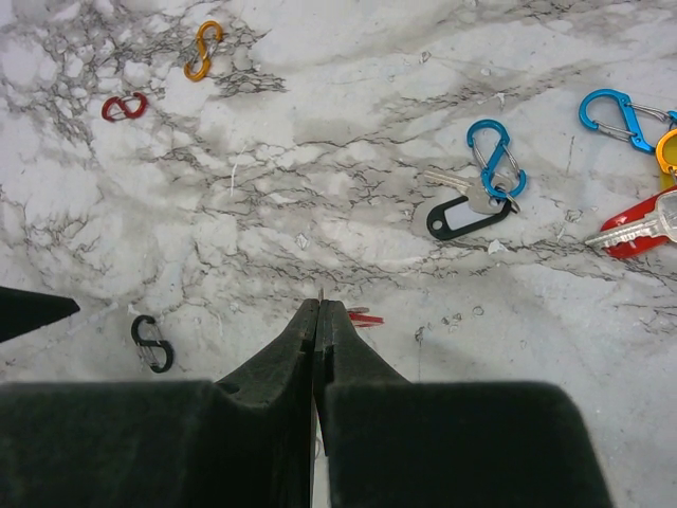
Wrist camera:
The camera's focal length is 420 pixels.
Operator: What is the depth value of pixel <633, 100>?
1: 53 centimeters
2: 22 centimeters
3: 34 centimeters
Robot: 2
Operator: From where the camera stands, is pixel <364, 286> or pixel <596, 323> closer?
1: pixel <596, 323>
2: pixel <364, 286>
Robot: 1
Operator: Estimate depth: pixel <19, 250>.
1: 73 centimeters
2: 40 centimeters
Robot: 2
